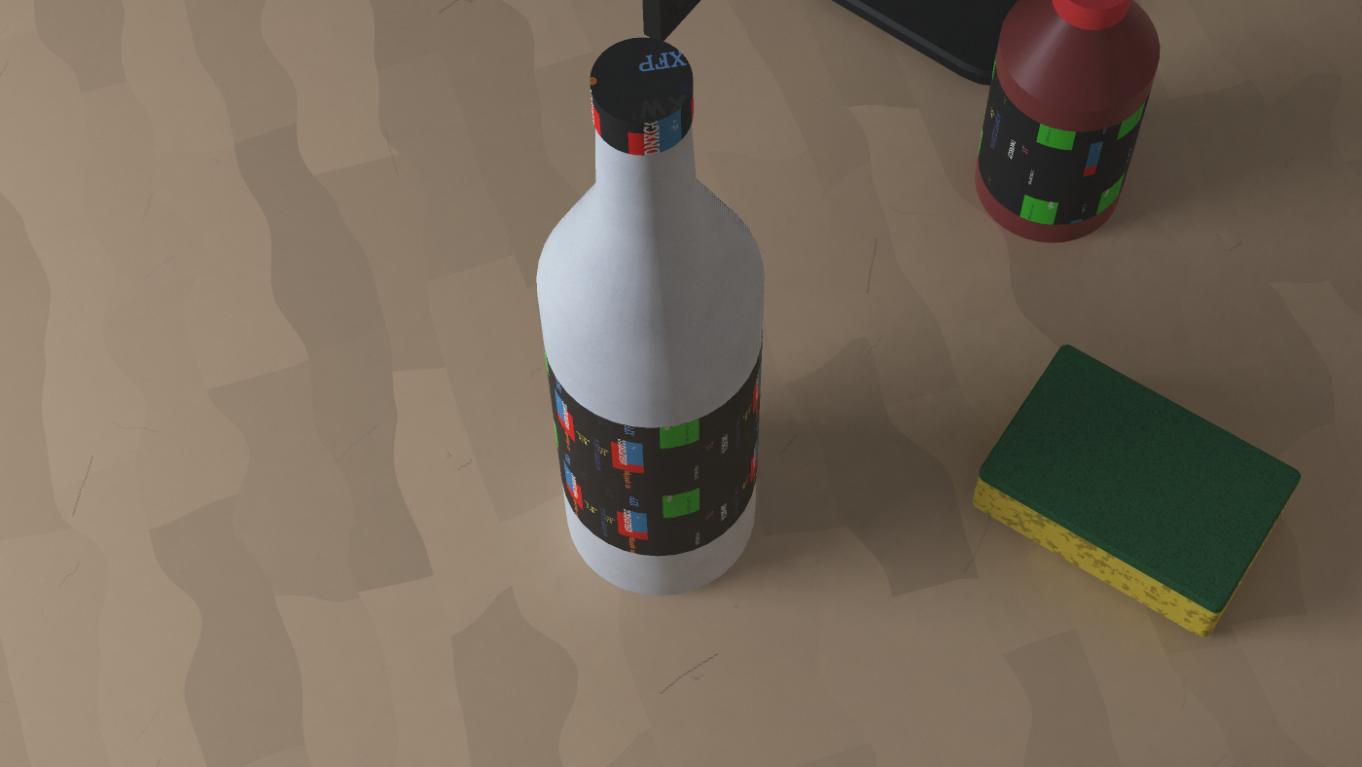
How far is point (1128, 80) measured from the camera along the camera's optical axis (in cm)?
91.9

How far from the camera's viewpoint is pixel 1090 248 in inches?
39.67

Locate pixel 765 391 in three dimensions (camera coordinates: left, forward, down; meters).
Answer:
(-0.035, 0.978, 0.003)

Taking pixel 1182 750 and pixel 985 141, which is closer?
pixel 1182 750

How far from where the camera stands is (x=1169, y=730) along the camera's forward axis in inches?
35.79

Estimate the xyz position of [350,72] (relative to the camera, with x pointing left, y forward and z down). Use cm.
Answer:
(14.7, 105.4, -13.8)

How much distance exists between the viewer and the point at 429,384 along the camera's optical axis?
3.219 feet

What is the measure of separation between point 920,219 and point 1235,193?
0.447 ft

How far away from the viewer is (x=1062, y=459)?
0.926 metres

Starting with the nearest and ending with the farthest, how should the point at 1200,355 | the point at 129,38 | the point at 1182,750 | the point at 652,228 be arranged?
the point at 652,228, the point at 1182,750, the point at 1200,355, the point at 129,38

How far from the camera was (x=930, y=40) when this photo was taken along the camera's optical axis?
1046mm

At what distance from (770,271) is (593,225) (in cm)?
26.7

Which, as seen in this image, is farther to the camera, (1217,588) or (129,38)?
(129,38)

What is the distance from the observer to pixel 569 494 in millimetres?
901

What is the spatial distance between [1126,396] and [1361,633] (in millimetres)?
129

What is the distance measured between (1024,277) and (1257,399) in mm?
108

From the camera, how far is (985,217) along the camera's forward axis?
1.015 m
